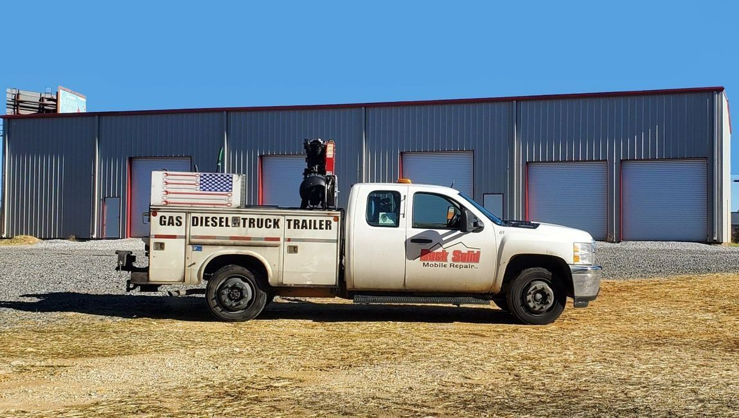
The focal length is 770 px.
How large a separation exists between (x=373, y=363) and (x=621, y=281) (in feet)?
32.9

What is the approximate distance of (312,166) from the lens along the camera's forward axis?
13.6 m

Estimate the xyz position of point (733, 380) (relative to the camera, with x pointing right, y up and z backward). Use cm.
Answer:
(318, -150, -671)

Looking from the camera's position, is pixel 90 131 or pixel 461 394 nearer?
pixel 461 394

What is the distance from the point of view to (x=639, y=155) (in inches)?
1200

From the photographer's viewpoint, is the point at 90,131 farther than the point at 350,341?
Yes

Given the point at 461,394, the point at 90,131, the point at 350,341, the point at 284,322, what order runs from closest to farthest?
the point at 461,394 → the point at 350,341 → the point at 284,322 → the point at 90,131

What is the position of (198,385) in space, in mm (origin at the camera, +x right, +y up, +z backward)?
(-1449, -1493, -6488)

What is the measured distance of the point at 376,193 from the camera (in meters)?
10.7

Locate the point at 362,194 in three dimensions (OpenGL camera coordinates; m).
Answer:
(-0.10, 0.20, -10.67)

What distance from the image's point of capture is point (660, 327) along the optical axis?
1023cm

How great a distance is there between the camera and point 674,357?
790cm

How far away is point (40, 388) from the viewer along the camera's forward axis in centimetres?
645

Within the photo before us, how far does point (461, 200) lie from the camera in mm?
10711

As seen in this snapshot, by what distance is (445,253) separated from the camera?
10.4m

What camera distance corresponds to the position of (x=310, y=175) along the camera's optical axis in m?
12.7

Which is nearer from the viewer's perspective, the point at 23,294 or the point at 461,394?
the point at 461,394

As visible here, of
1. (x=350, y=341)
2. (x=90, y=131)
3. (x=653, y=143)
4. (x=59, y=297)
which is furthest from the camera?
(x=90, y=131)

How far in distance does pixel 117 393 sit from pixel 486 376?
316cm

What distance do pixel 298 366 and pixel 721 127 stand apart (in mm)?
27287

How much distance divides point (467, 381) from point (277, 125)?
28493 mm

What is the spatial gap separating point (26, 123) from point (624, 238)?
28.1 metres

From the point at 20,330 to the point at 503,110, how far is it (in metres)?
25.1
